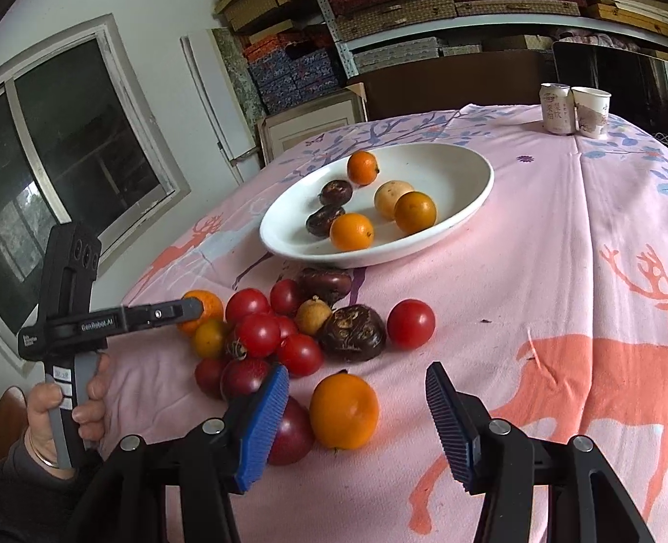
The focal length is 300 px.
The white oval plate @ (483, 189) appears at a camera distance of 24 cm.
The distance from the camera to the surface at (426, 227) is 24 cm.
The camera sees the surface at (283, 317) at a depth of 21 cm.
The camera's distance to the lone tomato @ (410, 323) comes out to 17 cm.
